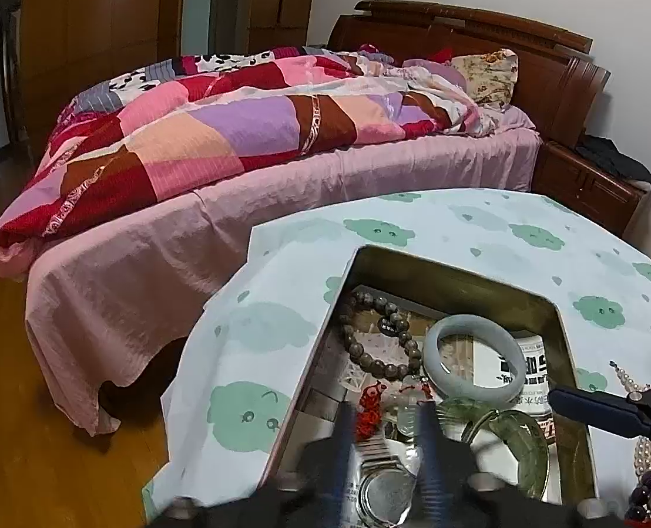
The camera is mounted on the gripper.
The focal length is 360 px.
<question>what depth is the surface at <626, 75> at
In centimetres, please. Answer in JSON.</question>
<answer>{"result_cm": 117.1}</answer>
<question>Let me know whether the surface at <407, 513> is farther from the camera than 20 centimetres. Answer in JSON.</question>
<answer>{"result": false}</answer>
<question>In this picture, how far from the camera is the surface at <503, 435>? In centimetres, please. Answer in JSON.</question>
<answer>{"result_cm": 17.3}</answer>
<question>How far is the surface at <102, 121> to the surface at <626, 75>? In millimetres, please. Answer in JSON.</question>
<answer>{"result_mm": 2253}</answer>
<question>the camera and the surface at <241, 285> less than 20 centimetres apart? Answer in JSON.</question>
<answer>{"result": false}</answer>
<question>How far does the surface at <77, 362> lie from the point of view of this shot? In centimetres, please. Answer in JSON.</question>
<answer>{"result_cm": 63.1}</answer>
